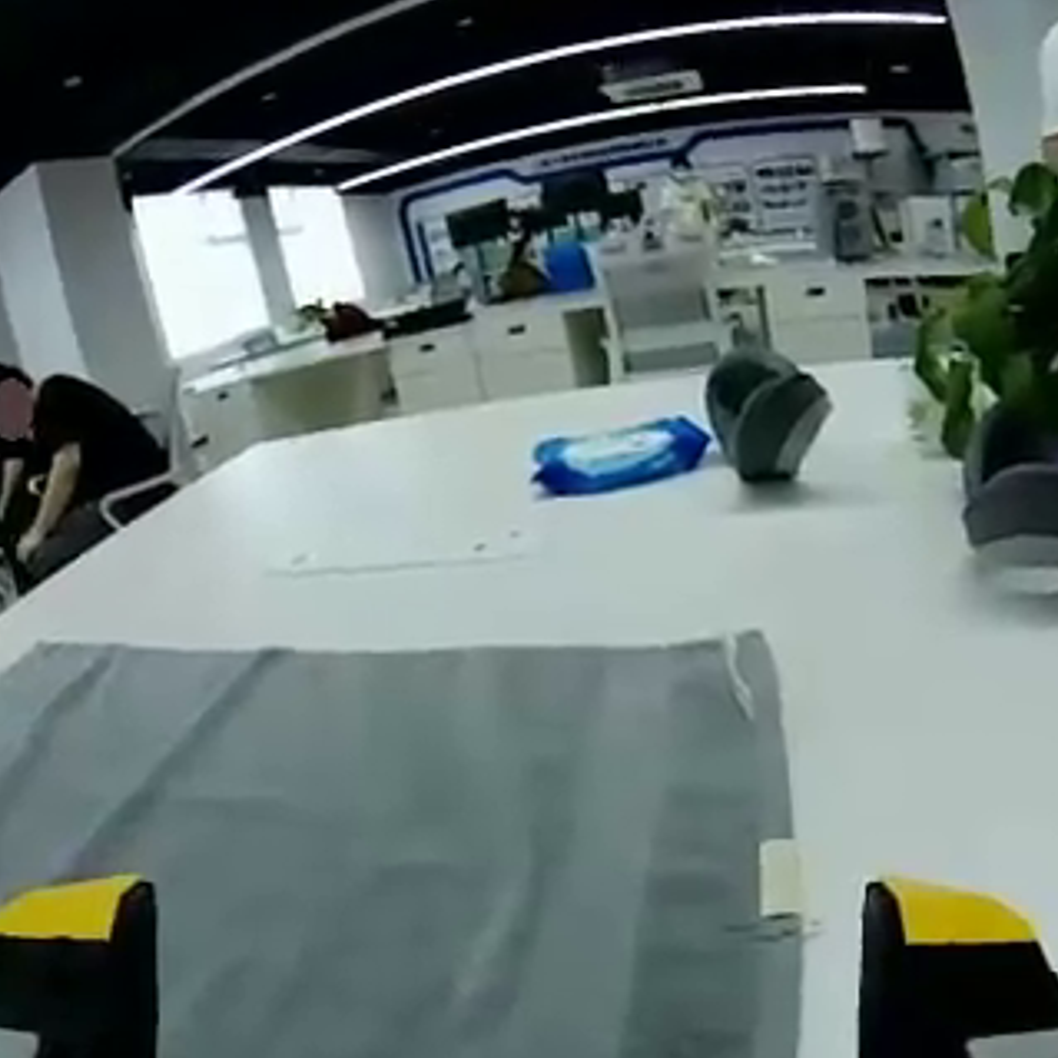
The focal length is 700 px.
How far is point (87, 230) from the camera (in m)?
3.753
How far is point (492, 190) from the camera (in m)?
5.970
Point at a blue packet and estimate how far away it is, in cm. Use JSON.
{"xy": [578, 465], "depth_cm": 67.2}
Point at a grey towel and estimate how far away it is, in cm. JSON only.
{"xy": [475, 980], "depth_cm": 23.4}
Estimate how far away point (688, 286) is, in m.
2.455
